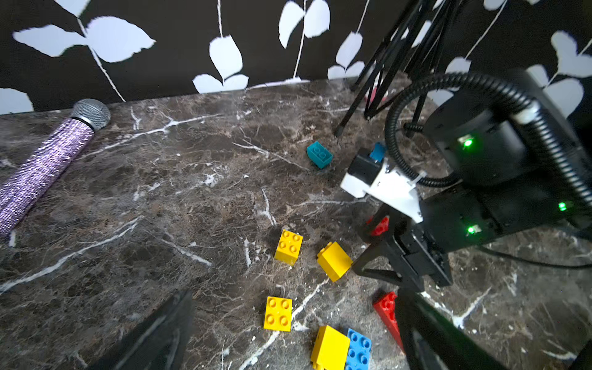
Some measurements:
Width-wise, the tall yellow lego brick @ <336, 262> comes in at 4cm.
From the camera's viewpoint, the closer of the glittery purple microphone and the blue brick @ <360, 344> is the blue brick.
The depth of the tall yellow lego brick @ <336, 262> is 30cm.
